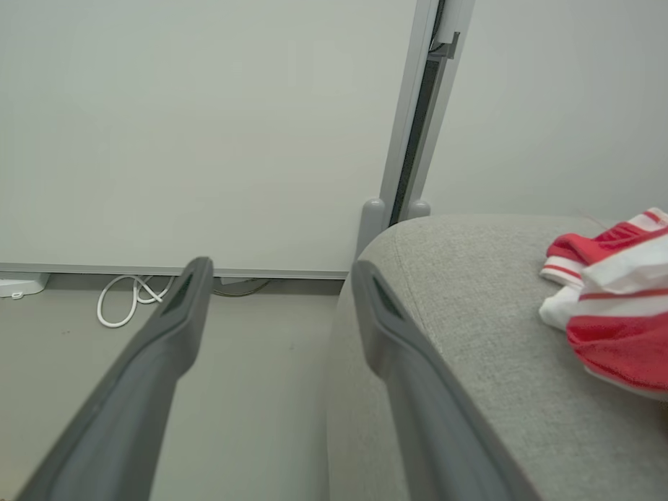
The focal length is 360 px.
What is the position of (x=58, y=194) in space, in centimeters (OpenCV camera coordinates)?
(-48.2, -9.9, 55.8)

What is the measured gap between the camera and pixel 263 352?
24.76 inches

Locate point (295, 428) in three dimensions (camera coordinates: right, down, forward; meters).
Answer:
(-0.058, 0.265, 0.520)

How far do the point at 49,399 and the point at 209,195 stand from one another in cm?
41.4

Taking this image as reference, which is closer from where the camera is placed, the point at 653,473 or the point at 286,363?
the point at 653,473

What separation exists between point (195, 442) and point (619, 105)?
2.723 feet

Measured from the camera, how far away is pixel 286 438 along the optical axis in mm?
505

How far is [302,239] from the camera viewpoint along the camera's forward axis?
67.4 cm

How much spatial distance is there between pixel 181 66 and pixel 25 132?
0.927 ft

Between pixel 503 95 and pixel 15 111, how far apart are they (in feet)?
2.480

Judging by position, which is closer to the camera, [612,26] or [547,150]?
[612,26]

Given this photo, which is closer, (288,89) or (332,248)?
(288,89)

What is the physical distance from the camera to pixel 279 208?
2.074 ft

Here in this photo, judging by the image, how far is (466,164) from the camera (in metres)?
0.634

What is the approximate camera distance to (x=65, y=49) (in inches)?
17.59

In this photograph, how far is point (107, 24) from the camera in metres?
0.442

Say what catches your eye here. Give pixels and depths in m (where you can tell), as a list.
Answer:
- seat (475, 318): 0.241 m
- coiled white cable (130, 300)
- white box (20, 282): 0.644 m

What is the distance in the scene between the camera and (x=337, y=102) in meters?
0.545
